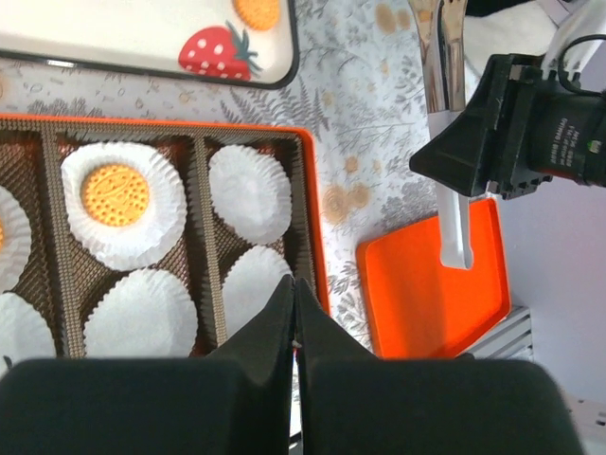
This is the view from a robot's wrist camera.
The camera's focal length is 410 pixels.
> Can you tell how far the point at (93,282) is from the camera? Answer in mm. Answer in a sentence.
The depth of the point at (93,282) is 305 millimetres.
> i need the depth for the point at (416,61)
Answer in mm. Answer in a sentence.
The point at (416,61) has a depth from the camera of 573 millimetres.
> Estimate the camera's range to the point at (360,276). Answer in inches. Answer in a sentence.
The range from the camera to the point at (360,276) is 19.4 inches.
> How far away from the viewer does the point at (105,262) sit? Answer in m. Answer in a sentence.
The depth of the point at (105,262) is 0.302 metres.
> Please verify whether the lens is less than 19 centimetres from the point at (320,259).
No.
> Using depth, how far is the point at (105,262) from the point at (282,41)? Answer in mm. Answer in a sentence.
The real-world distance between the point at (105,262) and the point at (282,41) is approximately 282 millimetres.
